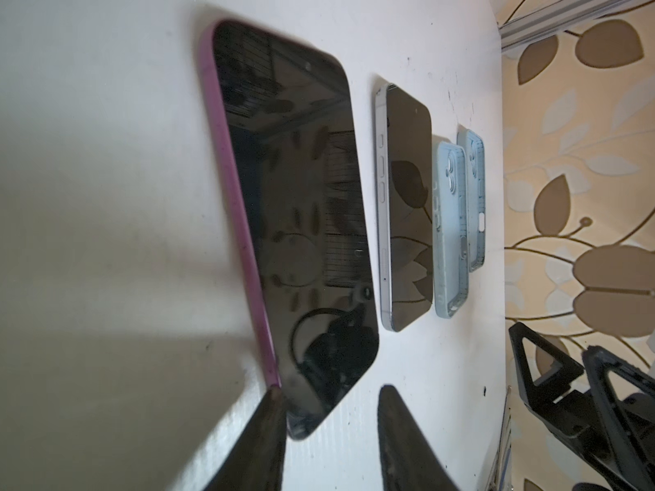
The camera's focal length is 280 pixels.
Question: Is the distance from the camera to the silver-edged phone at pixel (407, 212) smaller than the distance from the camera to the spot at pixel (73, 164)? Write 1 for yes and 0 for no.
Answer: 0

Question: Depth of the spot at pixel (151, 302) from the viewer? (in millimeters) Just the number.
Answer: 79

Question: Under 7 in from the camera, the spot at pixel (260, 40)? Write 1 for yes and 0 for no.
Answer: 1

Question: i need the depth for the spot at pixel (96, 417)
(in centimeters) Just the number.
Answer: 7.0

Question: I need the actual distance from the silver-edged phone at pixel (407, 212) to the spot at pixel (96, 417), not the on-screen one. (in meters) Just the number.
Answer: 0.171

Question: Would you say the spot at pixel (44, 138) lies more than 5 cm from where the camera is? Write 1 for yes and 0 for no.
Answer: 1

